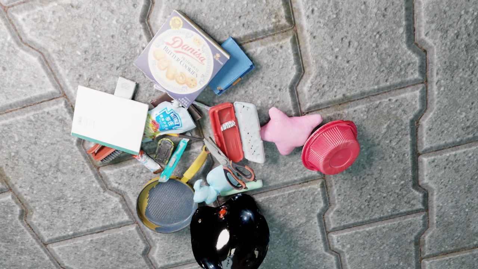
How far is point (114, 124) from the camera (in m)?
0.954
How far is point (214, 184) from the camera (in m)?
1.051
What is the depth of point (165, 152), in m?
1.027
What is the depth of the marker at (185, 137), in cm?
102.5
